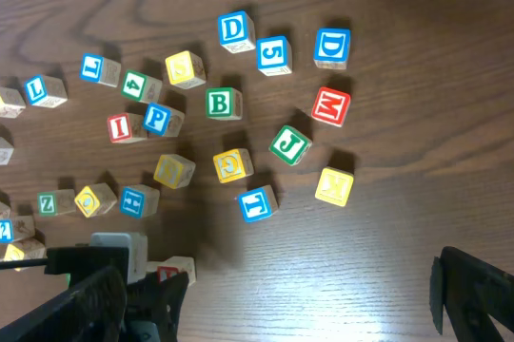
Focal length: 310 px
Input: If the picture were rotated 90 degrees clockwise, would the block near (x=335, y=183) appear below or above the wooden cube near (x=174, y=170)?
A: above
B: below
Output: B
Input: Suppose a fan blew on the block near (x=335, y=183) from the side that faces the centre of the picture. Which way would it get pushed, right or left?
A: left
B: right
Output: B
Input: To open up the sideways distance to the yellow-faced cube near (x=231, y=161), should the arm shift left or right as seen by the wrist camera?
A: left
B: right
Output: B
